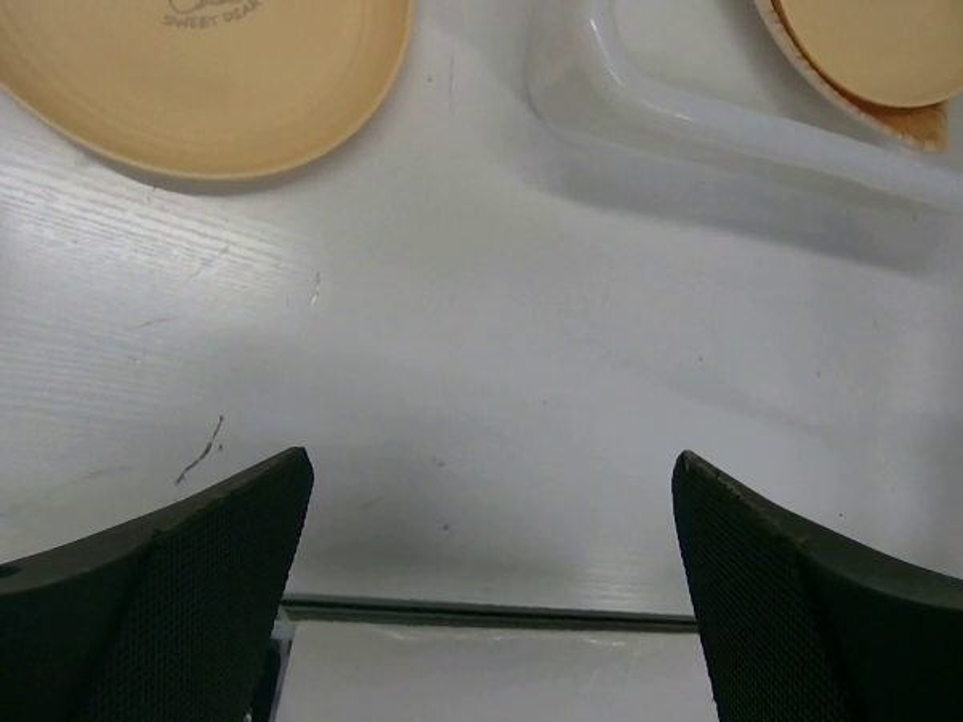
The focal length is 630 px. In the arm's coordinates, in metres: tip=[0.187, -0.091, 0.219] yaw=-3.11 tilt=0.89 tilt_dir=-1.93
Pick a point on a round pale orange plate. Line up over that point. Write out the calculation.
Round pale orange plate: at (197, 88)
Where the gripper would land: (336, 391)
Error right in the picture ≈ -0.063 m
Error up in the picture ≈ 0.146 m
Picture right, in the arm's axes = (cos(yaw), sin(yaw)) = (cos(-3.11), sin(-3.11)) = (-1.000, -0.032)
Picture up, in the arm's axes = (-sin(yaw), cos(yaw)) = (0.032, -1.000)
Move = error right × picture right + error up × picture up = -0.063 × (-1.000, -0.032) + 0.146 × (0.032, -1.000) = (0.068, -0.144) m
Target = tip + move = (0.187, -0.091) + (0.068, -0.144) = (0.255, -0.235) m
Distance to move = √(0.068² + (-0.144)²) = 0.159 m
Lined up to begin with (within 0.02 m)? 0.159 ≥ 0.02, so no
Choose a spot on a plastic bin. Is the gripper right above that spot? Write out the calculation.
Plastic bin: at (702, 56)
Where the gripper would land: (336, 391)
Error right in the picture ≈ 0.233 m
Error up in the picture ≈ 0.213 m
Picture right, in the arm's axes = (cos(yaw), sin(yaw)) = (cos(-3.11), sin(-3.11)) = (-1.000, -0.032)
Picture up, in the arm's axes = (-sin(yaw), cos(yaw)) = (0.032, -1.000)
Move = error right × picture right + error up × picture up = 0.233 × (-1.000, -0.032) + 0.213 × (0.032, -1.000) = (-0.226, -0.220) m
Target = tip + move = (0.187, -0.091) + (-0.226, -0.220) = (-0.039, -0.311) m
Distance to move = √((-0.226)² + (-0.220)²) = 0.315 m
Lined up (within 0.02 m)? 0.315 ≥ 0.02, so no
